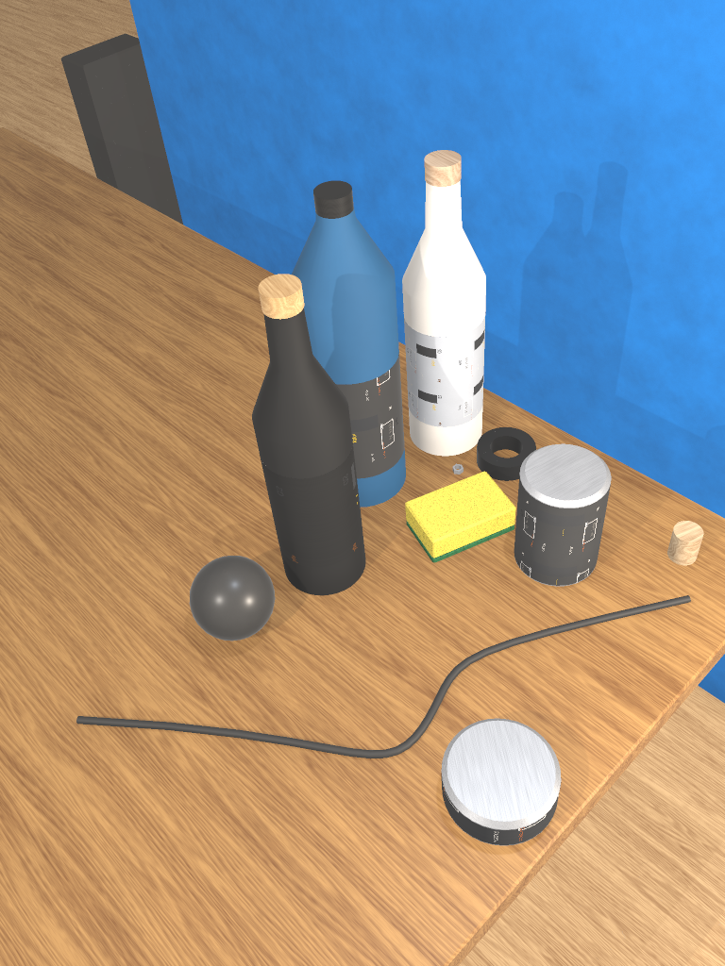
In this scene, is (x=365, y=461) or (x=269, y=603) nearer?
(x=269, y=603)

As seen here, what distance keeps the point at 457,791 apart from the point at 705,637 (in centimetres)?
26.2

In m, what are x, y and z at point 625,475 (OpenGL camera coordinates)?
(0.258, 0.007, -0.882)

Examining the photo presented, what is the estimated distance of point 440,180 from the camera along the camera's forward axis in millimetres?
730

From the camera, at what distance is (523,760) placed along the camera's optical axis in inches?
25.40

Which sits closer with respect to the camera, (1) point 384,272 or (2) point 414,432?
(1) point 384,272

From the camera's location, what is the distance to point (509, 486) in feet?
2.899

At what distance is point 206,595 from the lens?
0.735 metres

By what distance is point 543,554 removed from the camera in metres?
0.765

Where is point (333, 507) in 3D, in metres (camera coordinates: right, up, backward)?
(-0.023, -0.020, -0.731)

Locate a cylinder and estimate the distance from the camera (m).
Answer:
(685,542), 0.779 m

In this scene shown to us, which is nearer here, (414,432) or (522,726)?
(522,726)

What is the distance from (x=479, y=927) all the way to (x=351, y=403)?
420 mm

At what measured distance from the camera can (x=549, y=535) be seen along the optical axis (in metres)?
0.745

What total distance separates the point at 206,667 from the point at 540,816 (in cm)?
30.2

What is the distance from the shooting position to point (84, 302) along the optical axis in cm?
117.0

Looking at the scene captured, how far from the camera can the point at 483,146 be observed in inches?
48.01

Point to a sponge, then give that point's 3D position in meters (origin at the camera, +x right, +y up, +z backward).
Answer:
(460, 516), at (0.089, -0.031, -0.819)

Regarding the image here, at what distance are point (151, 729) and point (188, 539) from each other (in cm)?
20.3
